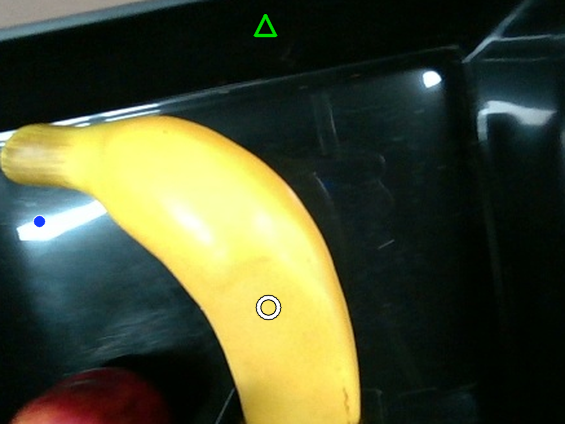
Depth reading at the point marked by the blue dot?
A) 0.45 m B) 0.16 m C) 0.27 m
C
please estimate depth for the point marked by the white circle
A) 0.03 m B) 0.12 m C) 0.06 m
B
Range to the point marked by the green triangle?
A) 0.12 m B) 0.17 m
B
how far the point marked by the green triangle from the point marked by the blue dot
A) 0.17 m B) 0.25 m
A
